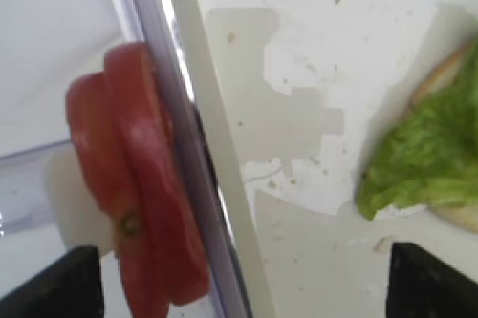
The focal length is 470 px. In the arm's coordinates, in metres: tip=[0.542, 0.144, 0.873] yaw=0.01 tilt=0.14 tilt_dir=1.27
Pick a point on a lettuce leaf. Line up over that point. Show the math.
Lettuce leaf: at (453, 154)
Going straight down, the gripper lands at: (234, 184)
Error right in the picture: about 0.086 m
Error up in the picture: about 0.017 m
Picture right, in the arm's axes = (cos(yaw), sin(yaw)) = (cos(0.01), sin(0.01)) = (1.000, 0.010)
Picture up, in the arm's axes = (-sin(yaw), cos(yaw)) = (-0.010, 1.000)
Move = error right * picture right + error up * picture up = 0.086 * (1.000, 0.010) + 0.017 * (-0.010, 1.000) = (0.086, 0.018) m
Goal = tip + move = (0.542, 0.144) + (0.086, 0.018) = (0.628, 0.162) m
Length of the move = sqrt(0.086^2 + 0.018^2) = 0.088 m
Already lined up (within 0.02 m)? 0.088 >= 0.02, so no
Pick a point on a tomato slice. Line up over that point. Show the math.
Tomato slice: at (104, 163)
Going straight down, the gripper lands at: (234, 184)
Error right in the picture: about -0.043 m
Error up in the picture: about 0.023 m
Picture right, in the arm's axes = (cos(yaw), sin(yaw)) = (cos(0.01), sin(0.01)) = (1.000, 0.010)
Picture up, in the arm's axes = (-sin(yaw), cos(yaw)) = (-0.010, 1.000)
Move = error right * picture right + error up * picture up = -0.043 * (1.000, 0.010) + 0.023 * (-0.010, 1.000) = (-0.043, 0.023) m
Goal = tip + move = (0.542, 0.144) + (-0.043, 0.023) = (0.499, 0.167) m
Length of the move = sqrt((-0.043)^2 + 0.023^2) = 0.049 m
Already lined up (within 0.02 m)? 0.049 >= 0.02, so no
